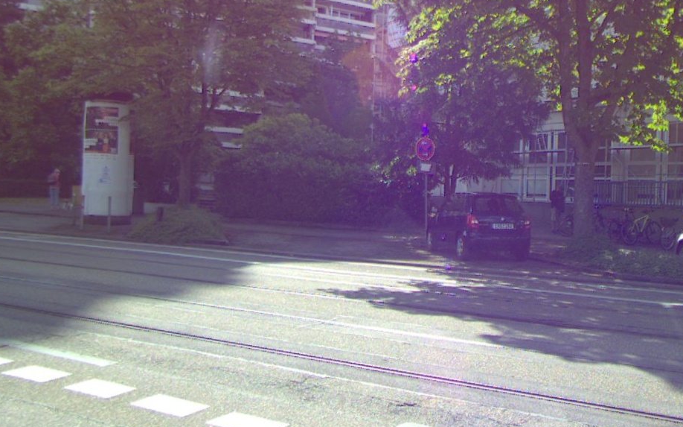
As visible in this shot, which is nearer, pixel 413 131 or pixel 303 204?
pixel 413 131

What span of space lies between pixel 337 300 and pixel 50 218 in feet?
68.5

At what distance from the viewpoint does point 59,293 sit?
29.4 feet

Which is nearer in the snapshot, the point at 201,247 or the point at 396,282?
the point at 396,282

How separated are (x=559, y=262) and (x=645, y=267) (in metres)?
1.94

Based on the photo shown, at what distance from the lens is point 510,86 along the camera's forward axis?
23494 mm

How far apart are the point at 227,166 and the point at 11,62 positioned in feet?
90.4

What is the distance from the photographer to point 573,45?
55.4 feet

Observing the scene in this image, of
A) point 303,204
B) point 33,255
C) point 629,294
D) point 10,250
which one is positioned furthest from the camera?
point 303,204

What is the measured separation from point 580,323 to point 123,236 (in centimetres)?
1473

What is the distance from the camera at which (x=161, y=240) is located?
1845 centimetres

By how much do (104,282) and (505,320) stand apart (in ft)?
17.7

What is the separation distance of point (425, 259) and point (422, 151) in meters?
5.71

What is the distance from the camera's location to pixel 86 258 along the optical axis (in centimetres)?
1326

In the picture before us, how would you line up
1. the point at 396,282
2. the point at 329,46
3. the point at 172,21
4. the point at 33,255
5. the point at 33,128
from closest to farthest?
the point at 396,282
the point at 33,255
the point at 172,21
the point at 33,128
the point at 329,46

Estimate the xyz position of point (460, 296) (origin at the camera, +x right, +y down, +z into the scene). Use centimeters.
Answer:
(151, 101, 908)

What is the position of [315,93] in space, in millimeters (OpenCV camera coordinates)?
(-1701, -7886, 50555)

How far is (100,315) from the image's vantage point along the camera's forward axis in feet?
24.9

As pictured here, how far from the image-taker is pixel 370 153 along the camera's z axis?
1120 inches

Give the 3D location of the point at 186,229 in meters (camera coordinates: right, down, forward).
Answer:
(-3.94, 0.38, 19.68)

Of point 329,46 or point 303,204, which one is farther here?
point 329,46

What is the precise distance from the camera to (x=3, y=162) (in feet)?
160

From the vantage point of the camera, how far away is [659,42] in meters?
16.4
